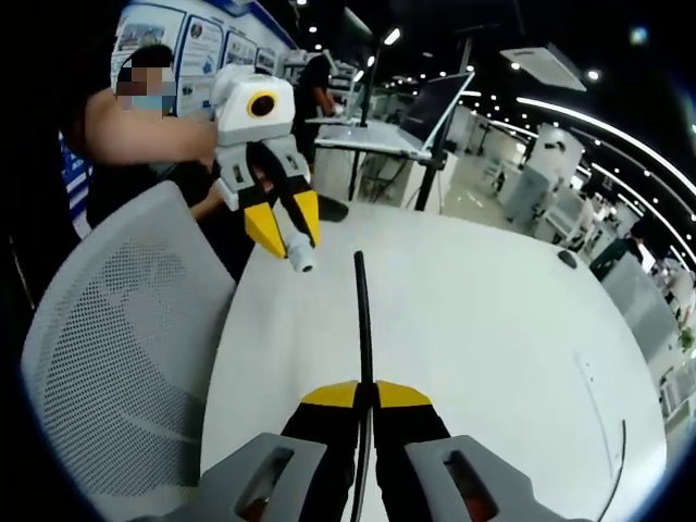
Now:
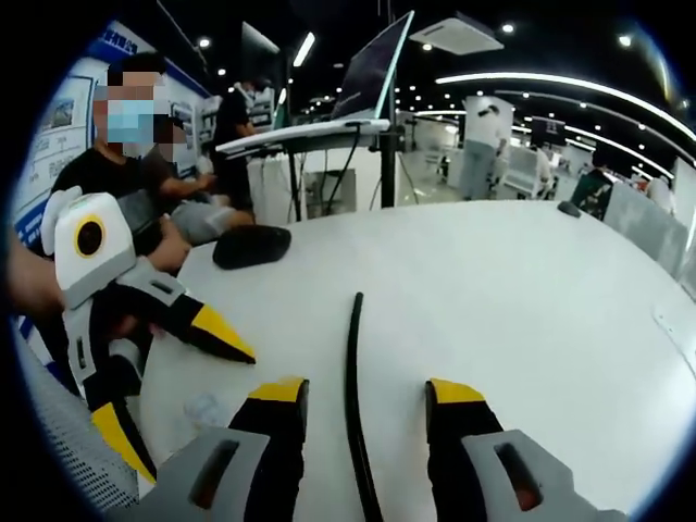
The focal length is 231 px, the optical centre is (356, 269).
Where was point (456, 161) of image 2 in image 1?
[511, 181]
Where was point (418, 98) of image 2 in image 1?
[496, 108]
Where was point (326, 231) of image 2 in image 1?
[369, 214]
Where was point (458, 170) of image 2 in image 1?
[510, 189]
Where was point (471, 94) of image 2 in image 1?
[547, 121]
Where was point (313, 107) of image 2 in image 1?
[394, 83]
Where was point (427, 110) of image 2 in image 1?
[503, 122]
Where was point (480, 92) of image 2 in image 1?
[556, 124]
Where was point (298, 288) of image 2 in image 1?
[344, 240]
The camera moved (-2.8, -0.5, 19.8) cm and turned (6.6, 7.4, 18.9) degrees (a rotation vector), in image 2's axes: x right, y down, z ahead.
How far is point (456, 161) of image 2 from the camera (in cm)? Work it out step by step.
In image 1: (511, 181)
Lens distortion: too large to triangulate
Depth by eye ≈ 349.3 cm
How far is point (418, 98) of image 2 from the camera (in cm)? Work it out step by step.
In image 1: (496, 108)
Lens distortion: too large to triangulate
Depth by eye ≈ 430.8 cm
